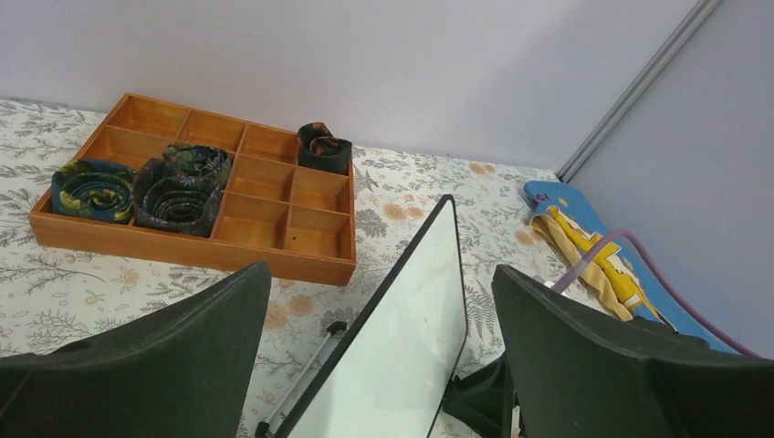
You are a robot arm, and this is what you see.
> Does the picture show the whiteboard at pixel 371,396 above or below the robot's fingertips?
In the picture, the whiteboard at pixel 371,396 is below the robot's fingertips.
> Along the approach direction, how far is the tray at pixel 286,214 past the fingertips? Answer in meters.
Around 0.268 meters forward.
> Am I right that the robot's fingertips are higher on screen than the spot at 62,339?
Yes.
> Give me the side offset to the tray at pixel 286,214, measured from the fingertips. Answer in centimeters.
It comes to 13.7 centimeters left.
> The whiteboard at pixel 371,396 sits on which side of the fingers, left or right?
I'm going with left.
